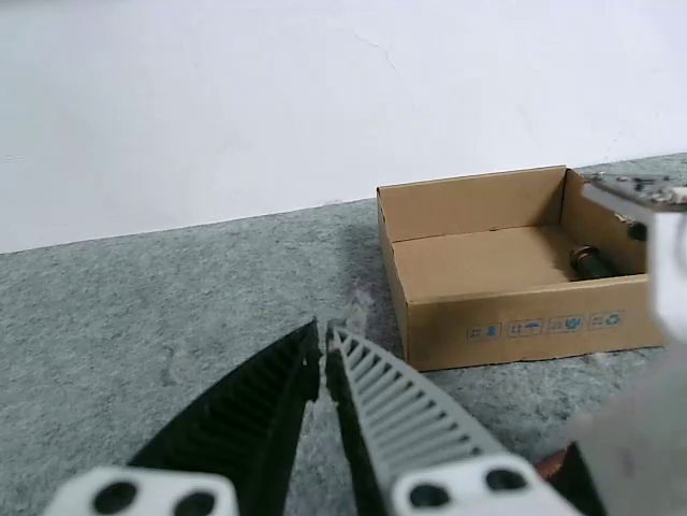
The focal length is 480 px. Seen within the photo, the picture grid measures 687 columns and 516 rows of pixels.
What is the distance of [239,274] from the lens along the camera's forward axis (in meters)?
0.388

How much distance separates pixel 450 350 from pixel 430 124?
9.84 inches

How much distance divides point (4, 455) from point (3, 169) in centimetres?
27.1

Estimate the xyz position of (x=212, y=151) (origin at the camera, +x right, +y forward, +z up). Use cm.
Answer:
(-11.9, 43.7, 9.7)

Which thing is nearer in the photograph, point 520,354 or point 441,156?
point 520,354

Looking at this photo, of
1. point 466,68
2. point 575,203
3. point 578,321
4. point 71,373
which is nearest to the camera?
point 578,321

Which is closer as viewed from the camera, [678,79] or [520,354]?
[520,354]

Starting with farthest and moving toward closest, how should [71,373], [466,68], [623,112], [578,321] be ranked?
[623,112] > [466,68] > [71,373] > [578,321]

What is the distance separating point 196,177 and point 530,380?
1.084 feet

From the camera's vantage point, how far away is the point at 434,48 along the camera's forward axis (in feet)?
1.361

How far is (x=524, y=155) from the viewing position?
476 mm

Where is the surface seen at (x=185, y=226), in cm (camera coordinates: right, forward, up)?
(-15.3, 46.9, 3.1)

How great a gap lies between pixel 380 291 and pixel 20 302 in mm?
290

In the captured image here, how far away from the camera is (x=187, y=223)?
1.535ft

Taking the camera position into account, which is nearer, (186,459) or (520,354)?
(186,459)

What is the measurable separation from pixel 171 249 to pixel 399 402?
14.76 inches

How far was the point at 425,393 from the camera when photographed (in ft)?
0.324

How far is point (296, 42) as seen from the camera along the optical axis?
15.73 inches

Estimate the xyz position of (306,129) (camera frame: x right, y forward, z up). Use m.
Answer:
(-0.034, 0.437, 0.116)

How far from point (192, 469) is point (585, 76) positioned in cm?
48.4

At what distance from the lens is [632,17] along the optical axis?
0.424 metres

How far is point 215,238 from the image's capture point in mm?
440

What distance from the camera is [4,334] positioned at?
35.6 cm
